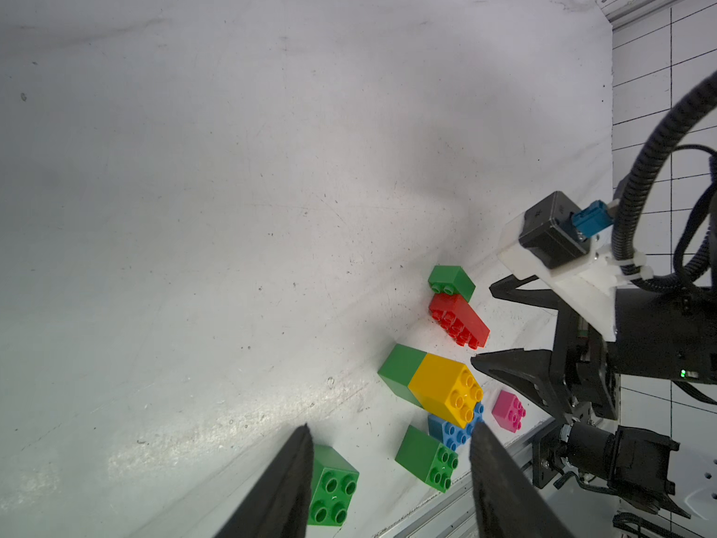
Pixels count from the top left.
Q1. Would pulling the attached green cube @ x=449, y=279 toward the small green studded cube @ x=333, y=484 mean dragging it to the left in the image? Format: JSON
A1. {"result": "yes"}

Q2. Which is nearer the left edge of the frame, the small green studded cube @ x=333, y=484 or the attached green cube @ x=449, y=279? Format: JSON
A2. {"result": "the small green studded cube"}

